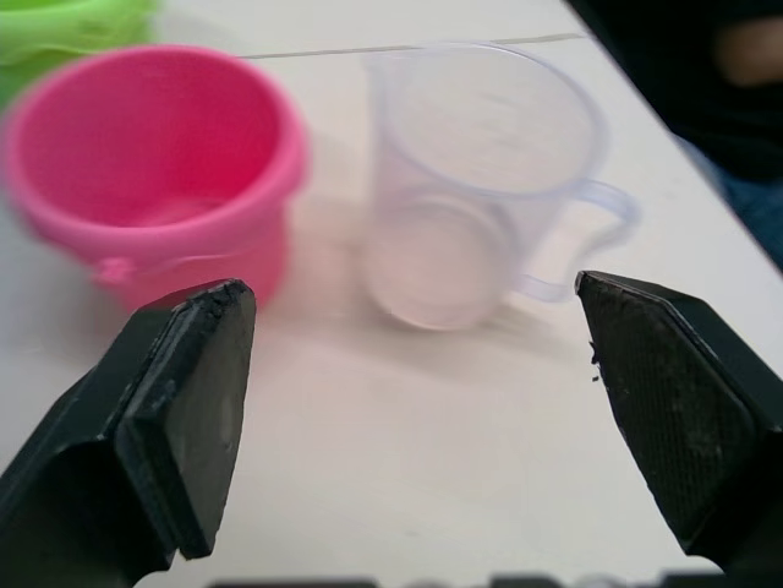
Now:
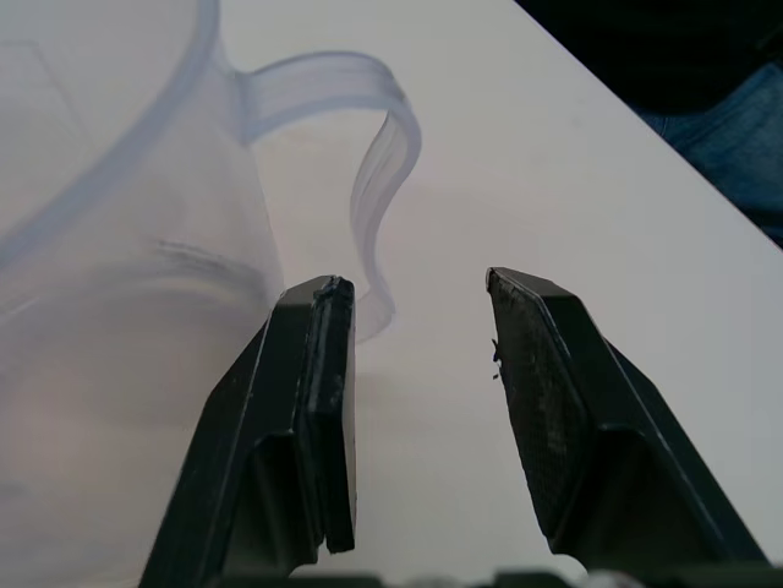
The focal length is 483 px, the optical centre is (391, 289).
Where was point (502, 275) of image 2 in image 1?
[600, 278]
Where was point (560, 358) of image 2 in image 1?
on the gripper
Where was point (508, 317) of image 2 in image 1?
on the gripper
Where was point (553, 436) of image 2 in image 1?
on the gripper
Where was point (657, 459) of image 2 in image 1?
on the gripper
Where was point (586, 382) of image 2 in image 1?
on the gripper
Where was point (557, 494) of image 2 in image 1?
on the gripper
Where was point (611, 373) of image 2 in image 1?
on the gripper
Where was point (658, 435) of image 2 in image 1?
on the gripper
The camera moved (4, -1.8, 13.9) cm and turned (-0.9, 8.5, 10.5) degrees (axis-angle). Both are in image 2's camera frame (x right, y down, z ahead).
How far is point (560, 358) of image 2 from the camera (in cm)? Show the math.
Same point in image 1: it moves with the camera, so can't triangulate
Estimated depth ≈ 6.3 cm
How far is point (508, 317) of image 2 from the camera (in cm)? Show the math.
Same point in image 1: it moves with the camera, so can't triangulate
Estimated depth ≈ 8.5 cm
